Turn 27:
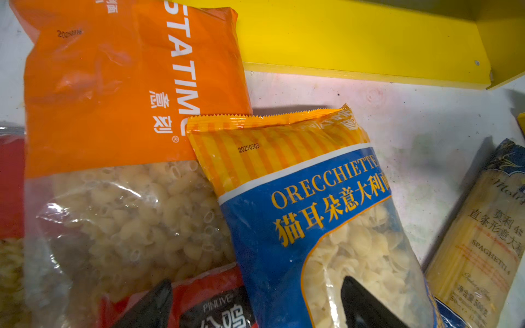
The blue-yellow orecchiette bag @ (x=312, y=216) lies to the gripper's right.
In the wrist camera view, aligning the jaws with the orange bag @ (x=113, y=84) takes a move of 9.0 cm left and 8.5 cm up.
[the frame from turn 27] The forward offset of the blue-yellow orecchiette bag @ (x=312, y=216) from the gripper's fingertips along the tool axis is 3.8 cm.
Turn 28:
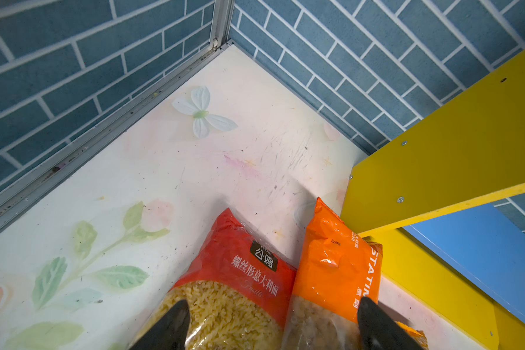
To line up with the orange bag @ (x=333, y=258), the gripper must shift right.
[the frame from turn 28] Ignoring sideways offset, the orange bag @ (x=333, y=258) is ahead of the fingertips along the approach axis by 15.8 cm.
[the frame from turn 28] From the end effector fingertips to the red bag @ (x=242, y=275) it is 16.7 cm.
